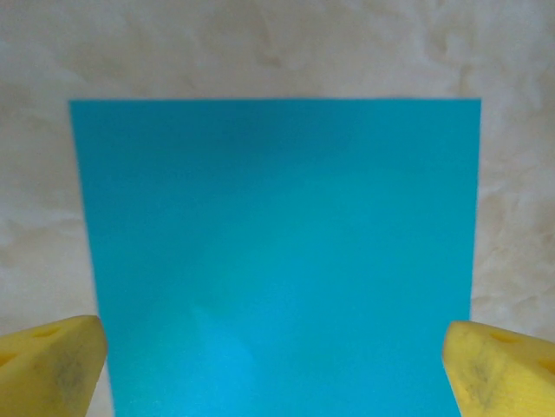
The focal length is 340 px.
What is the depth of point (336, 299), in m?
0.17
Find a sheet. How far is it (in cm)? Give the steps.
Position in the image: (277, 243)
Edge pixels: (92, 258), (473, 258)
Size in pixels = 473 − 92 = 381 px
Physical size ≈ 19.6 cm
Distance from the camera = focal length × physical size ÷ size in pixels = 340 × 19.6 ÷ 381 = 17.5 cm
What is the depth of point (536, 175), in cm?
19.6
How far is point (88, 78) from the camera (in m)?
0.13
